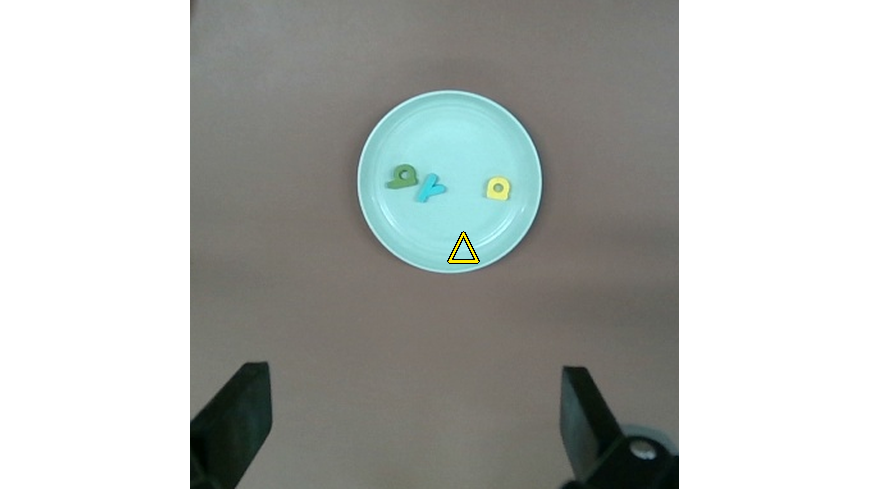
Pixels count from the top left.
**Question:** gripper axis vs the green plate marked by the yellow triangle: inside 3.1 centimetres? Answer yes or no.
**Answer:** no

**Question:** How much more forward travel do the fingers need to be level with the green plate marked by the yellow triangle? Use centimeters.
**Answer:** 39.8 centimetres

